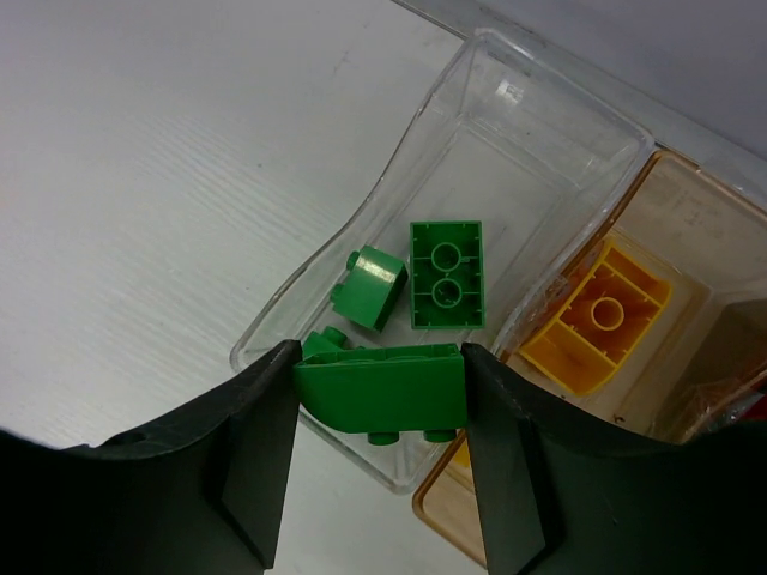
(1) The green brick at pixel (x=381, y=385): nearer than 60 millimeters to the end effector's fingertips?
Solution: Yes.
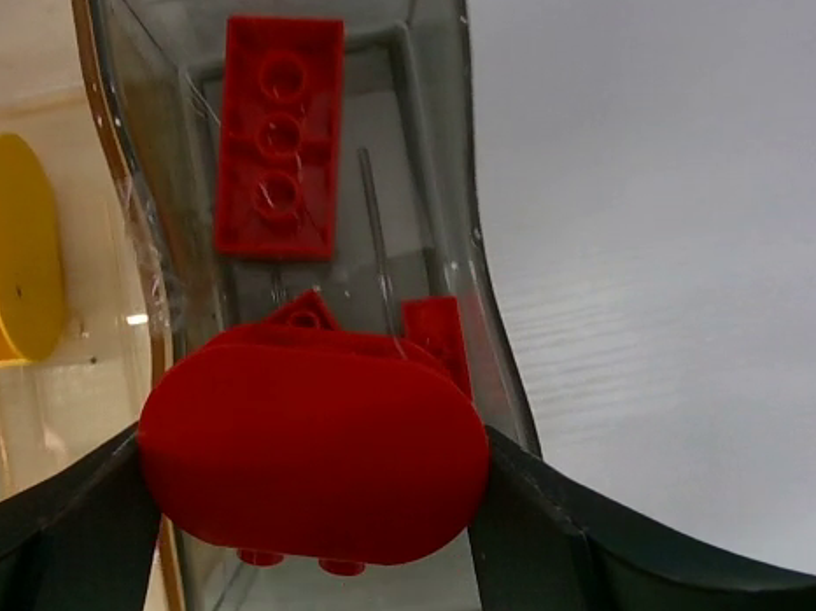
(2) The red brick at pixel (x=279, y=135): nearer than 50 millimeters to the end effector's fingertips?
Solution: No.
